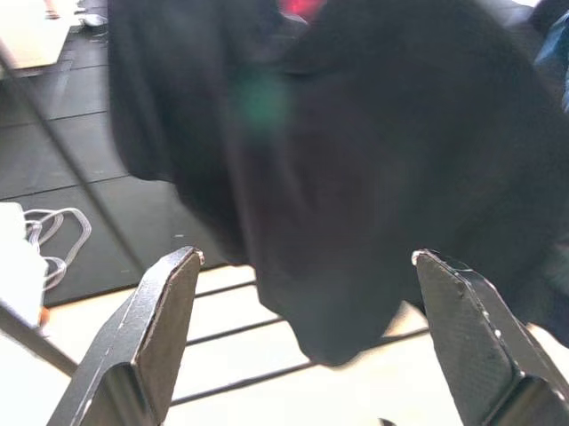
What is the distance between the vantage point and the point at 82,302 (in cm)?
92.5

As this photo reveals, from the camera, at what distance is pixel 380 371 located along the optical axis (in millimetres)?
846

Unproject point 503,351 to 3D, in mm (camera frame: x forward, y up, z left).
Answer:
(68, -27, -41)

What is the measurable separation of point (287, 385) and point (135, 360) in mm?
849

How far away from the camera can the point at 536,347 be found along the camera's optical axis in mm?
69

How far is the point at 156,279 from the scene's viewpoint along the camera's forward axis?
86 millimetres

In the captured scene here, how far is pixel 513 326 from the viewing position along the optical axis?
72 mm

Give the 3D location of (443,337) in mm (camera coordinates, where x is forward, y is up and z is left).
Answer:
(93, -32, -40)

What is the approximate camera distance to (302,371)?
842mm

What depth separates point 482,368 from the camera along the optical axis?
7.4 centimetres

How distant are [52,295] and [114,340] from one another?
1.051 metres

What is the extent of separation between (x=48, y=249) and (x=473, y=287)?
3.908 ft

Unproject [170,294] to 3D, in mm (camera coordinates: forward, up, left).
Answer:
(83, -19, 27)

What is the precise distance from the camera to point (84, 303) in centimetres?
92.2

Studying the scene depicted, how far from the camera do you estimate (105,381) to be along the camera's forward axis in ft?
0.208

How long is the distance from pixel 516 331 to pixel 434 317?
0.029 meters
